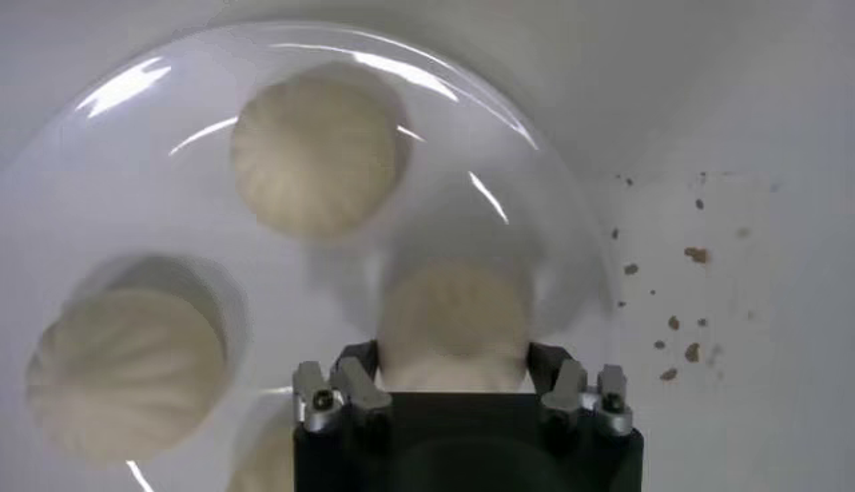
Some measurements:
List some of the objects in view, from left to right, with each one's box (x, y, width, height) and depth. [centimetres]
white plate: [0, 23, 609, 469]; 22.2 cm
brown crumb: [684, 247, 25, 18]; 25.3 cm

